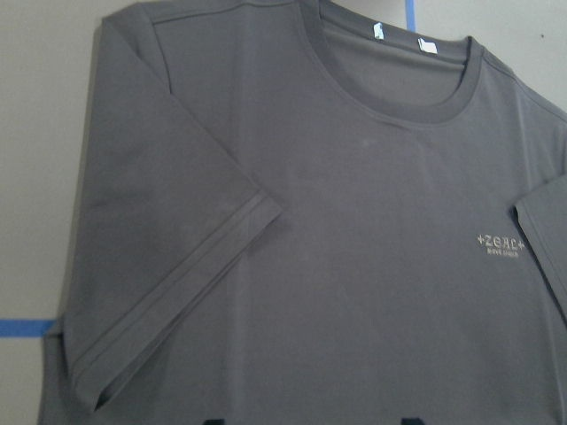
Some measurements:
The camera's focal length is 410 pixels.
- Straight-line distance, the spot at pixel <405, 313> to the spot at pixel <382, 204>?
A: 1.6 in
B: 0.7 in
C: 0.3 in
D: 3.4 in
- D: 3.4 in
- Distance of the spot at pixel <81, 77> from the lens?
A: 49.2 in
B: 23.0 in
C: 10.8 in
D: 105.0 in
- C: 10.8 in
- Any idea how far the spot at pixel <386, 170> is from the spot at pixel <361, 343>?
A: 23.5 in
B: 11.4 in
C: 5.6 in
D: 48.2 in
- C: 5.6 in
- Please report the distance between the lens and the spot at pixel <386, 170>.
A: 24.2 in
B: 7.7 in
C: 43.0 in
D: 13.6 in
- D: 13.6 in
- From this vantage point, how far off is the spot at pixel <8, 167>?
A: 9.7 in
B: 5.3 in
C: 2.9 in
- A: 9.7 in
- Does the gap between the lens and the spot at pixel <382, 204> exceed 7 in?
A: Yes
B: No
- A: Yes
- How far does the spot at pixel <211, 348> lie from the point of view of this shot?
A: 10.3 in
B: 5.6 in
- A: 10.3 in
